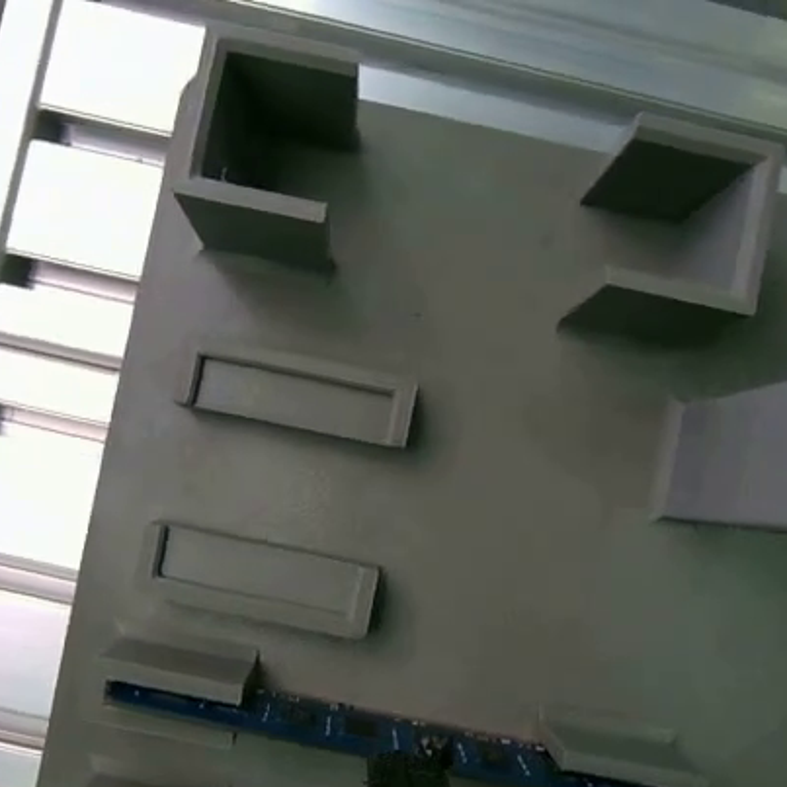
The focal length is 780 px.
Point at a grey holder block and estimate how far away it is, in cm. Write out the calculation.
Pixel: (315, 395)
Endpoints: (187, 369), (411, 414)
Size in pixels = √((411 - 187)² + (414 - 369)²) = 228 px
Real size ≈ 5.6 cm
Distance = focal length × real size / size in pixels = 780 × 5.6 / 228 = 19.2 cm
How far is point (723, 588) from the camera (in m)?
0.202
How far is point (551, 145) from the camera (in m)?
0.201
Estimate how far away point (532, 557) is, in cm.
20.1
